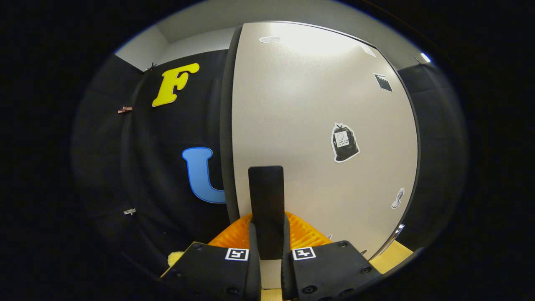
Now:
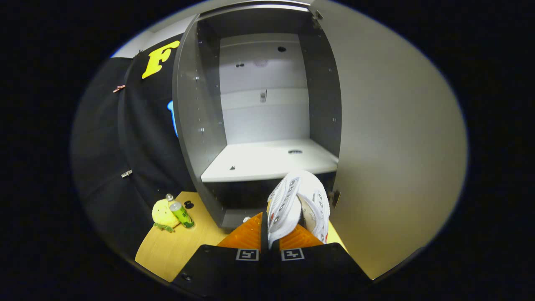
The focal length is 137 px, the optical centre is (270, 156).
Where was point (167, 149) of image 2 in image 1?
[178, 198]
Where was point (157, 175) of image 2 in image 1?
[165, 219]
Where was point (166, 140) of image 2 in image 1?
[178, 188]
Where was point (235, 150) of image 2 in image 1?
hidden
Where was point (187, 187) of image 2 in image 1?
[198, 236]
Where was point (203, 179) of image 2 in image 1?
hidden
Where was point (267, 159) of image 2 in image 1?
hidden
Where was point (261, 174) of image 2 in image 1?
hidden
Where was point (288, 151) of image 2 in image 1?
hidden
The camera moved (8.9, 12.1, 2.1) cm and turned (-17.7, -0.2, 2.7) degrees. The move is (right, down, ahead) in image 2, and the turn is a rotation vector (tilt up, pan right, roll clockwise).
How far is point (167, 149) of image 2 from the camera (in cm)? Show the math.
In image 1: (178, 198)
Lens distortion: too large to triangulate
Estimated depth: about 55.7 cm
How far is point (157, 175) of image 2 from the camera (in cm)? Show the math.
In image 1: (165, 219)
Lens distortion: too large to triangulate
Estimated depth: about 57.1 cm
